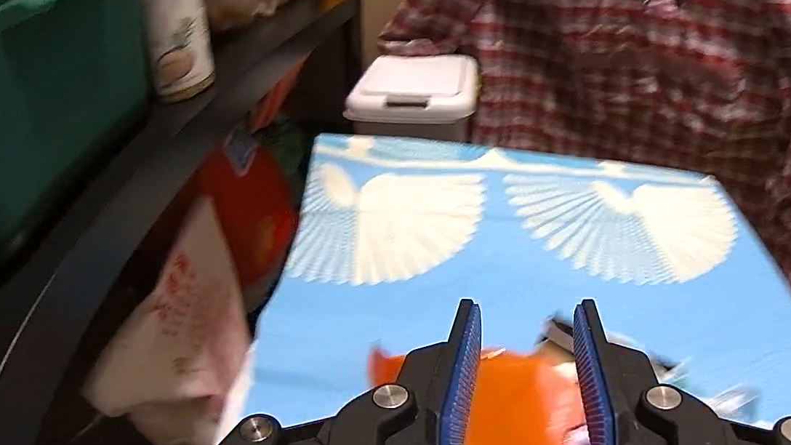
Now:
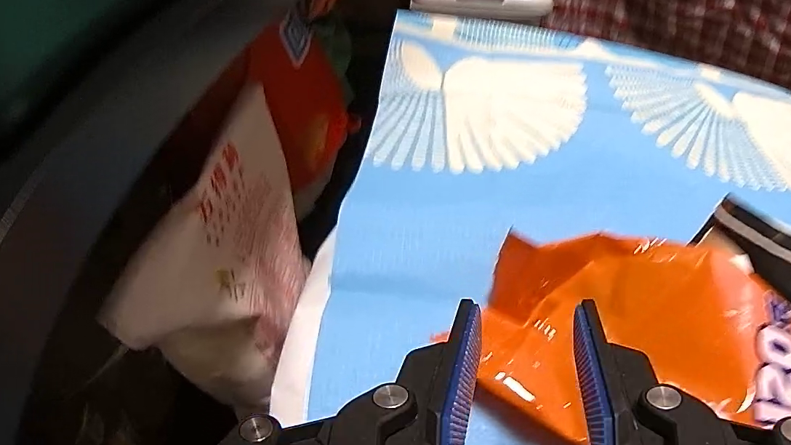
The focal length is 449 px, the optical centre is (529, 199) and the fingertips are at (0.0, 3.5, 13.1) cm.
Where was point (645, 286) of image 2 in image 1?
[489, 390]
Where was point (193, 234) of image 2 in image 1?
[152, 329]
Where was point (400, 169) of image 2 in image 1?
[312, 282]
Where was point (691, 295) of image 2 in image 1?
[516, 401]
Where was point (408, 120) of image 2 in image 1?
[325, 236]
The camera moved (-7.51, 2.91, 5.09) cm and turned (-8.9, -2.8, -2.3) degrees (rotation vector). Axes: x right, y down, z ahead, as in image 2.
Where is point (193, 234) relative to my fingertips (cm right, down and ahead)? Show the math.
Same point in image 1: (152, 329)
Lens distortion: too large to triangulate
Depth by eye ~ 23.6 cm
Right of the camera ~ -22.4 cm
Down from the camera ~ 2.3 cm
From the fingertips = (right, down, depth) - fingertips = (-22.4, 2.3, 23.6) - (0.0, 3.5, 13.1) = (-22.4, -1.2, 10.5) cm
Is that point where the fingertips would close? no
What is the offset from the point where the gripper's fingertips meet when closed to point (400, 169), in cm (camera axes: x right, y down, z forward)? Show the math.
Same point in image 1: (312, 282)
Lens distortion: too large to triangulate
Depth by eye ~ 30.4 cm
Right of the camera ~ -9.0 cm
Down from the camera ~ -2.2 cm
From the fingertips = (right, down, depth) - fingertips = (-9.0, -2.2, 30.4) - (0.0, 3.5, 13.1) = (-9.0, -5.7, 17.3) cm
Is that point where the fingertips would close? no
